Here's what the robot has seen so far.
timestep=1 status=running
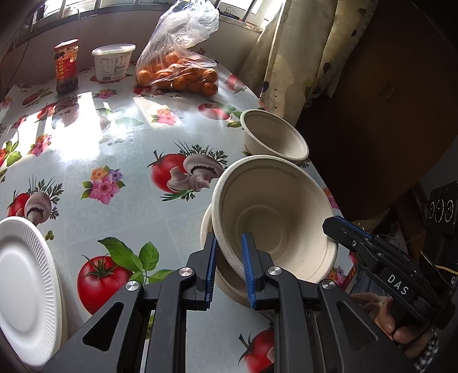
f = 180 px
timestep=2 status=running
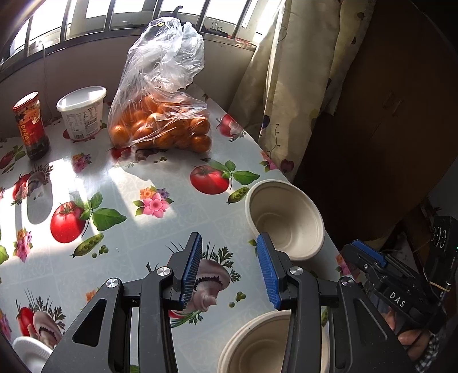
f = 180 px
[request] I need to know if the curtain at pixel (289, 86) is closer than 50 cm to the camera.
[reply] yep
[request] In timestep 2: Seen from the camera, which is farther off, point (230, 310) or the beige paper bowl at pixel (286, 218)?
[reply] beige paper bowl at pixel (286, 218)
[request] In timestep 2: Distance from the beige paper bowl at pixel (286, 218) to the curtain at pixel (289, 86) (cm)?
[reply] 34.3
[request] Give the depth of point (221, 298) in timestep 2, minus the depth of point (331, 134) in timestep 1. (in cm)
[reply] -62.1
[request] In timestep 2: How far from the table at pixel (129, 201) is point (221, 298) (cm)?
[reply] 18.4
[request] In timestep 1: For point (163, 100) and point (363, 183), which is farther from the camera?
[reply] point (363, 183)
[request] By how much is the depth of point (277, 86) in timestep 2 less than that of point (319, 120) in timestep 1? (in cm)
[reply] 45.4
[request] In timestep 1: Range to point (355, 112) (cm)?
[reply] 65.4
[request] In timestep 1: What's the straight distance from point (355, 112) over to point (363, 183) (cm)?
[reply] 37.2
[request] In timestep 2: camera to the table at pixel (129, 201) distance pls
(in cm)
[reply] 22.8
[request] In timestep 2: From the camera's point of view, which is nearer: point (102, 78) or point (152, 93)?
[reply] point (152, 93)
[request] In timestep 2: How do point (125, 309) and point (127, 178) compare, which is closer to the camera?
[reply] point (125, 309)
